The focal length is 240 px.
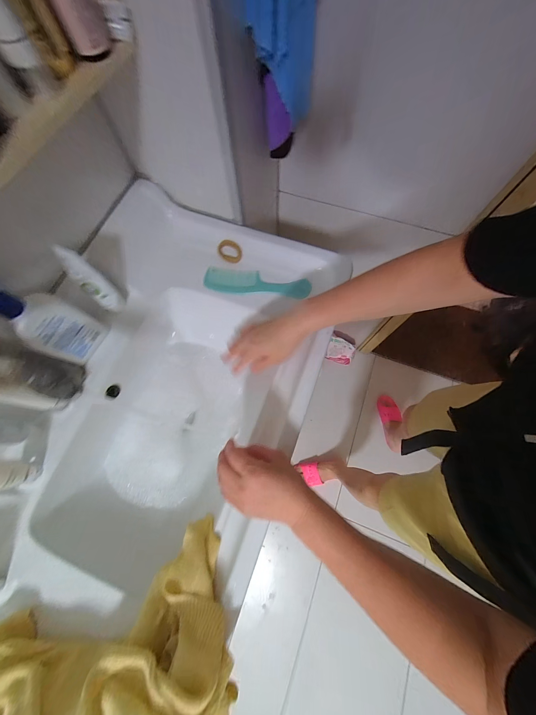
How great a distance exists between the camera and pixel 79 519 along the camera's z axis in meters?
0.408

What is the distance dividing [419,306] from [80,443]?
620 millimetres

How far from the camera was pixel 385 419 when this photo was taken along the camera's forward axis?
1239 mm

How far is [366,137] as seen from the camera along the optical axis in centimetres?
54.6

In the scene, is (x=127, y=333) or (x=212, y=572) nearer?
(x=212, y=572)

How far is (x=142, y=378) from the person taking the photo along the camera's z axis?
0.529 meters

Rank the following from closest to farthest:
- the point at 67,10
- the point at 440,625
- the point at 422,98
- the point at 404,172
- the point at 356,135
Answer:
the point at 440,625 < the point at 67,10 < the point at 422,98 < the point at 356,135 < the point at 404,172

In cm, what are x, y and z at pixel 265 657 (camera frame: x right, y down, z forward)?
(-1.0, 121.4, 99.2)

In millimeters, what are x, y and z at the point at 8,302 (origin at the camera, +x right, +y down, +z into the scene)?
(-341, -72, 322)

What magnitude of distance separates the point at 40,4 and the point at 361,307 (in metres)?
0.445

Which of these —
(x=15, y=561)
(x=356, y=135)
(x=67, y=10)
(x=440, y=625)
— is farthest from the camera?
(x=356, y=135)

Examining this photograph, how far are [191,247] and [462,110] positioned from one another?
0.615 m

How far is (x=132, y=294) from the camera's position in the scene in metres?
0.496

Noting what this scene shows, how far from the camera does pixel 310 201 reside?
667 mm

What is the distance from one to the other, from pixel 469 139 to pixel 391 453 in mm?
1137

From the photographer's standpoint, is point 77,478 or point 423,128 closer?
point 77,478

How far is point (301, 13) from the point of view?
1.066ft

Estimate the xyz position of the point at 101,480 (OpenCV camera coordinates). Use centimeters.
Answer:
(-31.6, 23.2, 46.4)

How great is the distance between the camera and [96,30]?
26.6 cm

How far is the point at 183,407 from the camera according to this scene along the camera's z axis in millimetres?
536

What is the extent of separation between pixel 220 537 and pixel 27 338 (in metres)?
0.403

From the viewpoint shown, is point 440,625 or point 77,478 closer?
point 440,625

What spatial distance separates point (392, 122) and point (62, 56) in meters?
0.574
